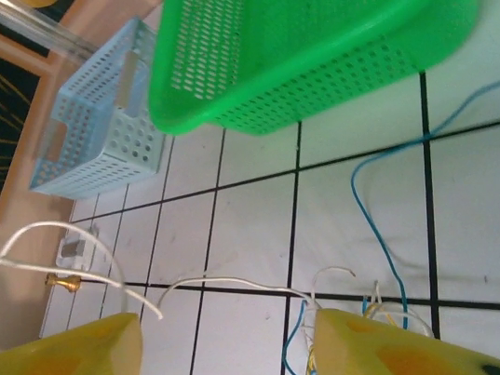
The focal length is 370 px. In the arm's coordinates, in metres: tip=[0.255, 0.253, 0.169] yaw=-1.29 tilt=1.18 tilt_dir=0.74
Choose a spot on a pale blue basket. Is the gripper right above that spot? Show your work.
Pale blue basket: pixel (111, 149)
Spot straight below the gripper: (455, 364)
Gap right in the image ≈ -0.268 m
Gap up in the image ≈ 0.245 m
Image right, in the arm's axes = (cos(yaw), sin(yaw)) = (cos(-1.29), sin(-1.29)) = (0.277, -0.961)
Image up, in the arm's axes = (-sin(yaw), cos(yaw)) = (0.961, 0.277)
Move = gap right × image right + gap up × image up = -0.268 × (0.277, -0.961) + 0.245 × (0.961, 0.277) = (0.161, 0.325) m
New position = tip + move = (0.255, 0.253) + (0.161, 0.325) = (0.416, 0.578) m
Length of the move = √(0.161² + 0.325²) = 0.363 m
Lined up (within 0.02 m)? 0.363 ≥ 0.02, so no
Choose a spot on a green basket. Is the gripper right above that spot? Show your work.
Green basket: pixel (262, 47)
Spot straight below the gripper: (455, 364)
Gap right in the image ≈ -0.087 m
Gap up in the image ≈ 0.308 m
Image right, in the arm's axes = (cos(yaw), sin(yaw)) = (cos(-1.29), sin(-1.29)) = (0.277, -0.961)
Image up, in the arm's axes = (-sin(yaw), cos(yaw)) = (0.961, 0.277)
Move = gap right × image right + gap up × image up = -0.087 × (0.277, -0.961) + 0.308 × (0.961, 0.277) = (0.272, 0.169) m
New position = tip + move = (0.255, 0.253) + (0.272, 0.169) = (0.527, 0.422) m
Length of the move = √(0.272² + 0.169²) = 0.320 m
Lined up (within 0.02 m)? 0.320 ≥ 0.02, so no
